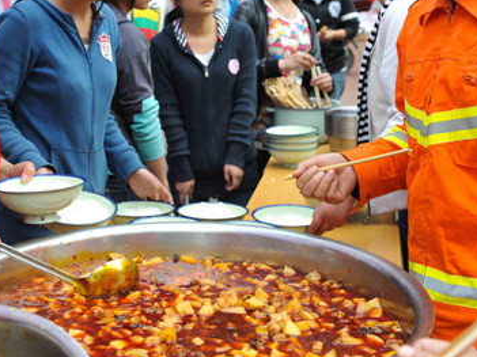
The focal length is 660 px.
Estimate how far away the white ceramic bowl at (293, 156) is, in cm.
361.3
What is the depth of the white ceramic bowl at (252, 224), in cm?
213.7
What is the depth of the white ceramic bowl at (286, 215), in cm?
256.1
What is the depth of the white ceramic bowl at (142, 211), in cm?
265.0
